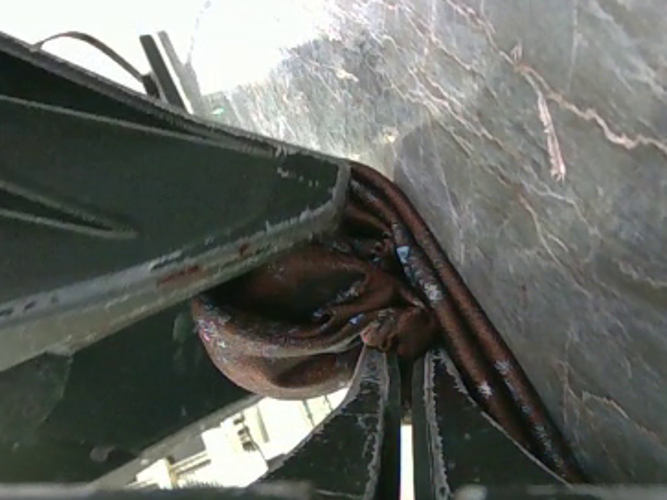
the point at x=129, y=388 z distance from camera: 16.5cm
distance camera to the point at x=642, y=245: 7.6cm
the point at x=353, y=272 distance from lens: 13.6cm
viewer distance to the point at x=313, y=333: 13.2cm
